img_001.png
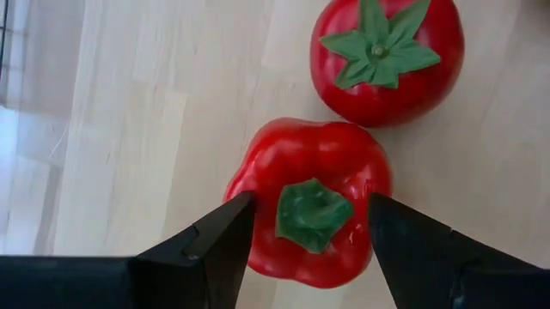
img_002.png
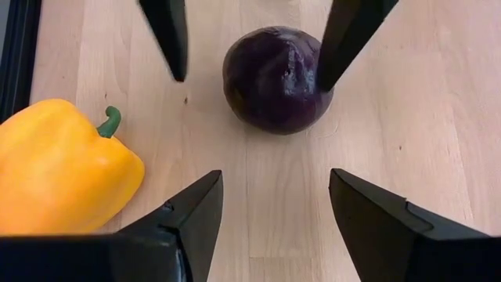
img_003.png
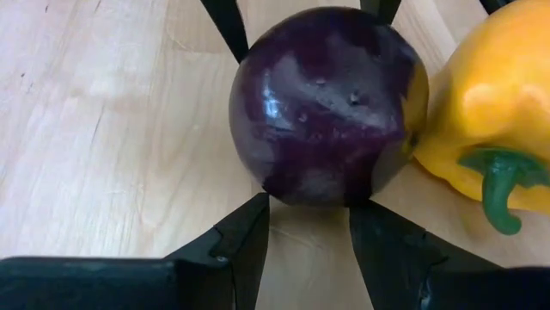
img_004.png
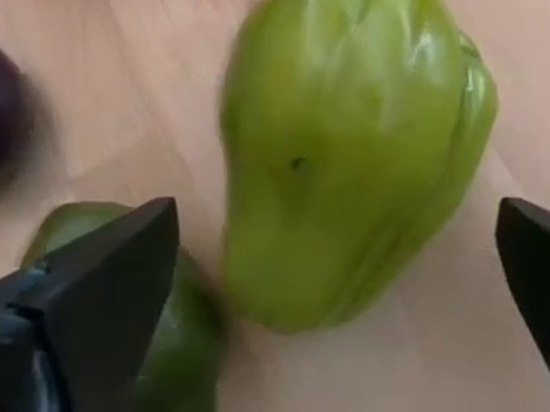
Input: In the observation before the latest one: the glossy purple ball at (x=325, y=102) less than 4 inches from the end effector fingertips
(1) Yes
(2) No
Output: (1) Yes
